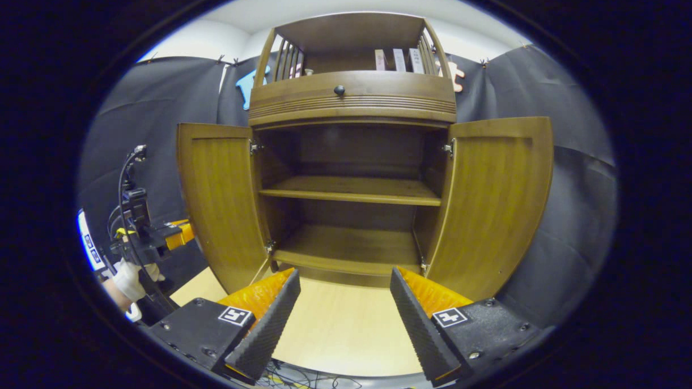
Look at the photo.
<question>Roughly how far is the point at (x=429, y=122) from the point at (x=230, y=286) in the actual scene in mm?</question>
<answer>683</answer>
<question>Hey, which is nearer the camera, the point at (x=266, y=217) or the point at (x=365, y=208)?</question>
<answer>point at (x=266, y=217)</answer>
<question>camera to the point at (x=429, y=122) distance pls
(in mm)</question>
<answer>374</answer>
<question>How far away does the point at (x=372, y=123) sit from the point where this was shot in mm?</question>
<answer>427</answer>
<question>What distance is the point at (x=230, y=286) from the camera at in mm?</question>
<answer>337</answer>
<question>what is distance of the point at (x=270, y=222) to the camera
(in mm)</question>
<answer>601</answer>
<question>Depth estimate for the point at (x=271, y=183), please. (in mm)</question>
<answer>592</answer>
